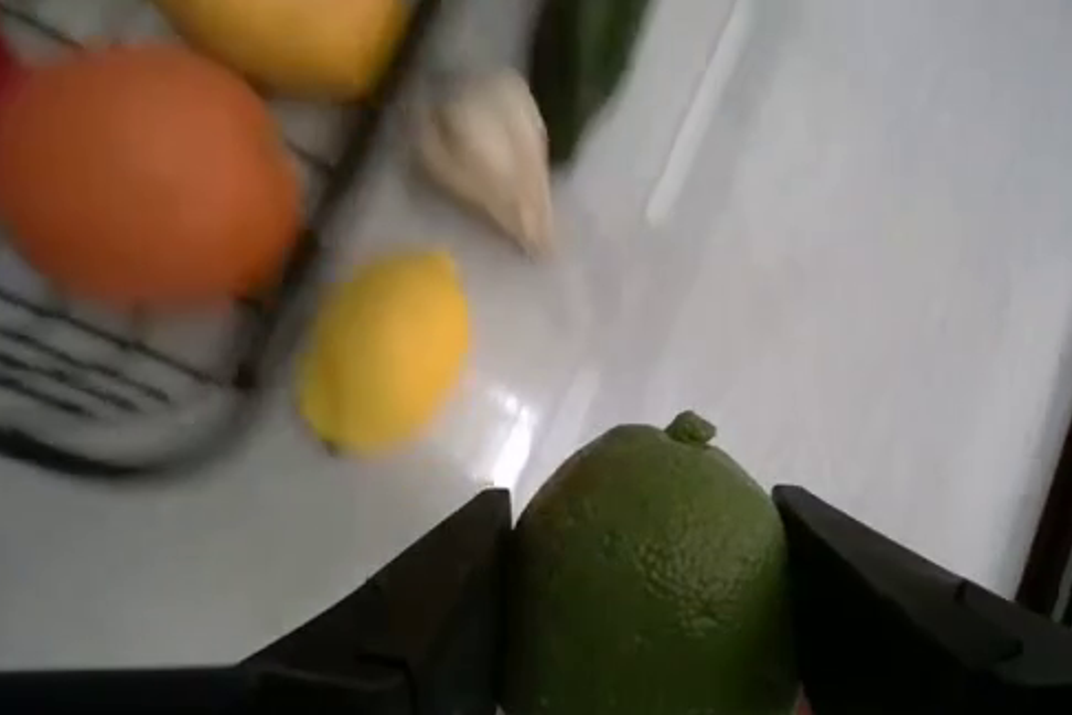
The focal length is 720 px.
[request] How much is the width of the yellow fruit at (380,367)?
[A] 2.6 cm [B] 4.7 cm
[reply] [B]
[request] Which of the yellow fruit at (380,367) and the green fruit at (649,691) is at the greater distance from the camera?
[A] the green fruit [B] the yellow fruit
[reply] [B]
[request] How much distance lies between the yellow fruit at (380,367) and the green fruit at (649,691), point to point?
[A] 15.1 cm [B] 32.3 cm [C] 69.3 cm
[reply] [A]
